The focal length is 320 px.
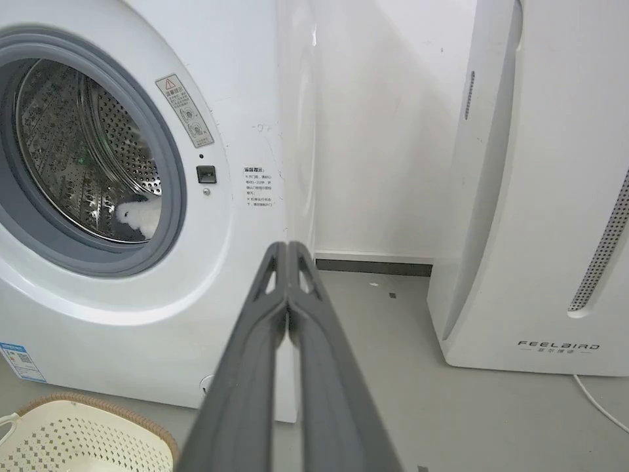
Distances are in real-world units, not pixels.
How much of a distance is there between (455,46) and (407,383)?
2.395ft

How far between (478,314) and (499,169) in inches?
10.51

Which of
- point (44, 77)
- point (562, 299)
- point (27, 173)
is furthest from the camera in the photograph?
point (562, 299)

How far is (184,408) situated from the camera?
0.612 metres

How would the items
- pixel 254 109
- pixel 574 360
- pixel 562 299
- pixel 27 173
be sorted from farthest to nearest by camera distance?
1. pixel 574 360
2. pixel 562 299
3. pixel 27 173
4. pixel 254 109

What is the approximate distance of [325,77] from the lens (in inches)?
30.45

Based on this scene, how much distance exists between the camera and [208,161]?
1.216 ft

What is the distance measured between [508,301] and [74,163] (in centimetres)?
84.3

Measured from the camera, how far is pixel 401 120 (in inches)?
31.73

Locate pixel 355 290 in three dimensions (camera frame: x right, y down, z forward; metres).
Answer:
(0.118, 0.161, 0.972)

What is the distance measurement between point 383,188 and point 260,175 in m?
0.597

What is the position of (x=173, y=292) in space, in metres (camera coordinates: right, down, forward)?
(-0.214, 0.085, 0.472)

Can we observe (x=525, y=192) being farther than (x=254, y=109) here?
Yes

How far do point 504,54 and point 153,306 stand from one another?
2.051ft

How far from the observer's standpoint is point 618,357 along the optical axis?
25.50 inches

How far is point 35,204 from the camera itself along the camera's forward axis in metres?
0.496

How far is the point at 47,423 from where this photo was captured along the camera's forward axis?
46.9cm

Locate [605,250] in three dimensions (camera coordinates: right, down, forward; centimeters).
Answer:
(44.4, 2.2, 52.6)

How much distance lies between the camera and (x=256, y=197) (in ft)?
1.204

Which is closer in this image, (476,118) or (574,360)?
(476,118)

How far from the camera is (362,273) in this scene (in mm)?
1050

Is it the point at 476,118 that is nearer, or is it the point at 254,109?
the point at 254,109

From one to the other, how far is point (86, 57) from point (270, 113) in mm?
218
